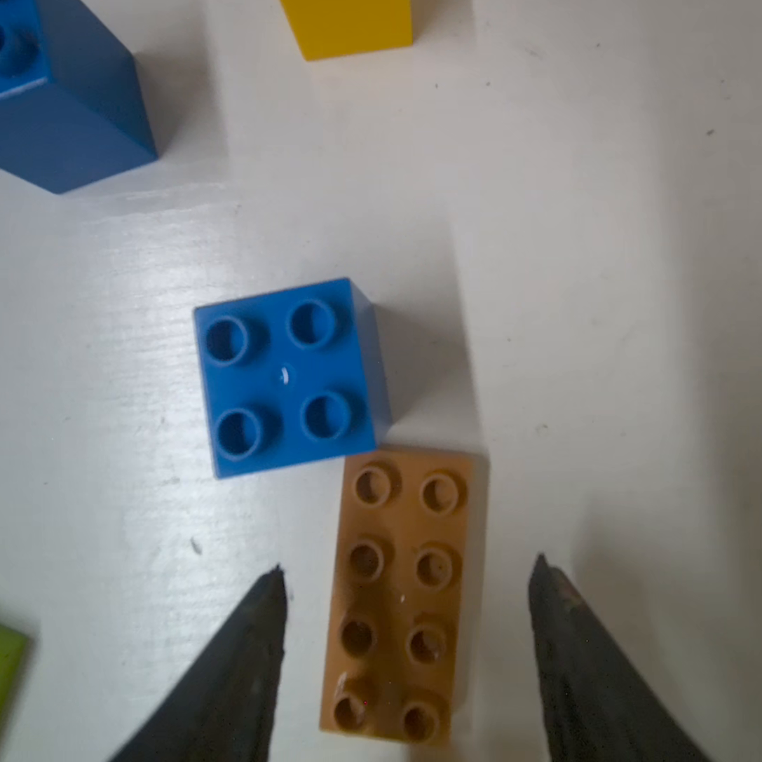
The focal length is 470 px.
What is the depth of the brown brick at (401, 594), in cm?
11.2
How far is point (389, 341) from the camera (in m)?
0.13
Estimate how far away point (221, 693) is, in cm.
6.8
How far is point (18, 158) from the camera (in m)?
0.11
